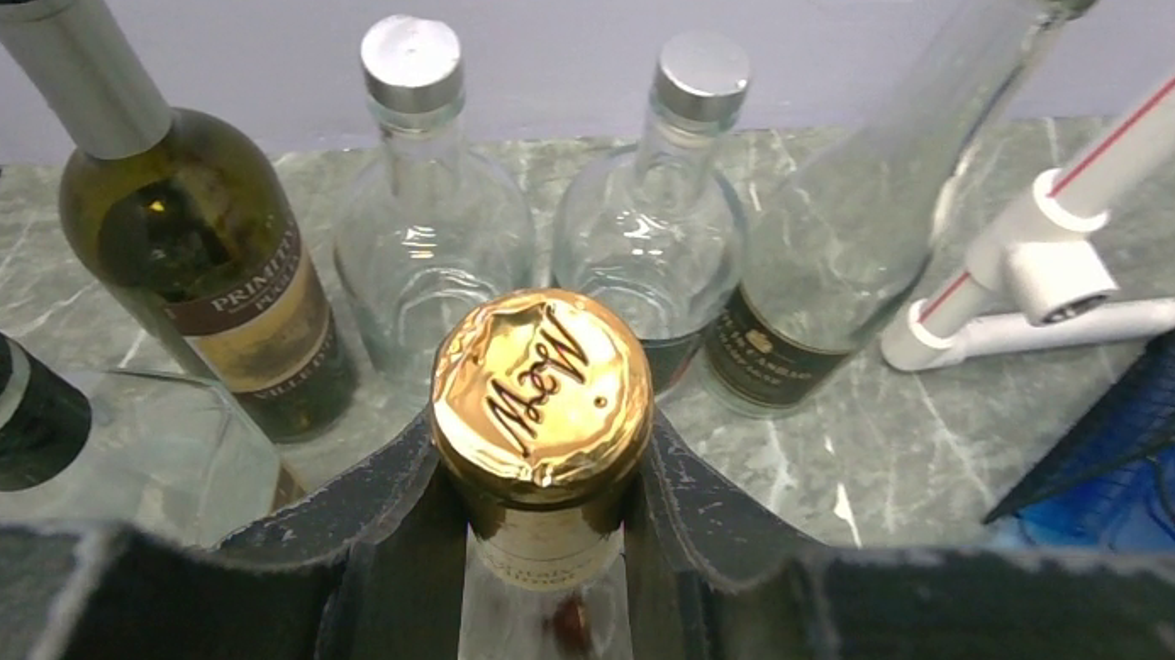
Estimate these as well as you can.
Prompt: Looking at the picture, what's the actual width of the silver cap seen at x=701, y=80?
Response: Probably around 3.0 cm.

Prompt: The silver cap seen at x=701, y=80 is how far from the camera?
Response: Somewhere near 24.7 cm.

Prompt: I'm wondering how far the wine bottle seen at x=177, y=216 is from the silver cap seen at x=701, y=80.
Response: Approximately 18.2 cm.

